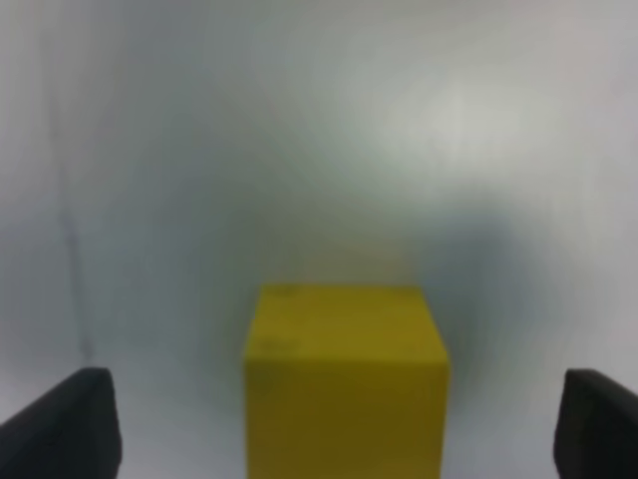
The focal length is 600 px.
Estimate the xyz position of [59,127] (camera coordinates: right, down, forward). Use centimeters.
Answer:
(-5.9, -2.5, 14.0)

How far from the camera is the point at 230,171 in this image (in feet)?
0.470

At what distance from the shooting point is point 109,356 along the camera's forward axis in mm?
165

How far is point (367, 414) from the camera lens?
5.05 inches

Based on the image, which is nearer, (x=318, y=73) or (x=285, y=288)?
(x=318, y=73)

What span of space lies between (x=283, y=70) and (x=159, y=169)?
0.038 metres

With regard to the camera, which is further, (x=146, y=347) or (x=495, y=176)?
(x=146, y=347)

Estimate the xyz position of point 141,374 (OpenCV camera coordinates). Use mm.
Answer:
(-48, 38, 167)

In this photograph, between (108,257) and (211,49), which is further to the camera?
(108,257)

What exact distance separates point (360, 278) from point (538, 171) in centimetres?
5.0

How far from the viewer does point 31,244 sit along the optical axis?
15.3 cm

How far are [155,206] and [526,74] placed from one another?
0.091 m

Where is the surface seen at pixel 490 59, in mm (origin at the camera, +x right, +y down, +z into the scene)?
(38, -38, 133)

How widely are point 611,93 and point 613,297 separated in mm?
51

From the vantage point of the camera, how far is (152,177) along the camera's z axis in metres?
0.145

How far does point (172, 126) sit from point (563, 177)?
0.091 meters

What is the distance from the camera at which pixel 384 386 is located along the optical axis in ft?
0.414

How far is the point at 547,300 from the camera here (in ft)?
0.504

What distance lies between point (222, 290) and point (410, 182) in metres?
0.055

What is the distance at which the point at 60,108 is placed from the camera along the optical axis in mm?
139

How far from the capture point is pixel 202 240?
151 mm
